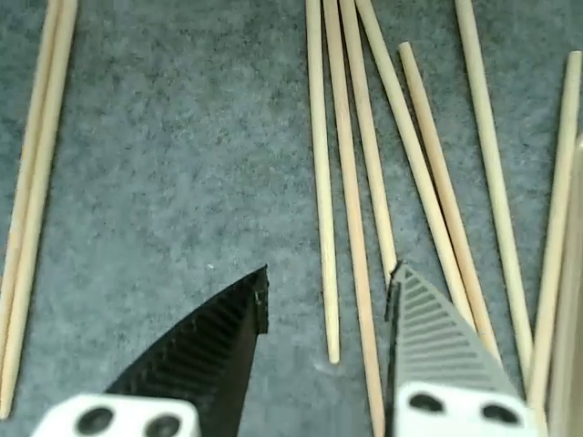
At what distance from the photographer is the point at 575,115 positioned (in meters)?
0.160

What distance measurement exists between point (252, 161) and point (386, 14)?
0.078m

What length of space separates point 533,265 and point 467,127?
0.061 metres

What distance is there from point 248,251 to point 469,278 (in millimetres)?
89

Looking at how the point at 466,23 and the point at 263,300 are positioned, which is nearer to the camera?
the point at 263,300

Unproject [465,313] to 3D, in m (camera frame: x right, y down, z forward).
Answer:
(0.070, 0.038, 0.165)

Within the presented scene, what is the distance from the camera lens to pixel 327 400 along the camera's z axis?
0.559ft

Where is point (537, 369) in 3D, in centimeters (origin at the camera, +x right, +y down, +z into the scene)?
(9.8, 6.0, 16.4)

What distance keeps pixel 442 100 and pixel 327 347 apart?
10.9cm

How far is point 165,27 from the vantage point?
0.164 metres

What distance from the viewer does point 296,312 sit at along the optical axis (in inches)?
6.65

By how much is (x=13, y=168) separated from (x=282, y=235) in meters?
0.114

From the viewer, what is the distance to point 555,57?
0.161 m

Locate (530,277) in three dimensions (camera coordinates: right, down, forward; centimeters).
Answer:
(9.6, 2.4, 16.5)

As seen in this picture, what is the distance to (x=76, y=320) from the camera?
0.563 feet

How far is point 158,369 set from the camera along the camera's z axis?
0.088 metres

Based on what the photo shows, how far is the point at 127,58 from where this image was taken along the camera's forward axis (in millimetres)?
165

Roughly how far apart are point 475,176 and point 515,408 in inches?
4.29

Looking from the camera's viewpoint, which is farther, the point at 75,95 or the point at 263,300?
the point at 75,95

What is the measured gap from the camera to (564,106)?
6.35 inches
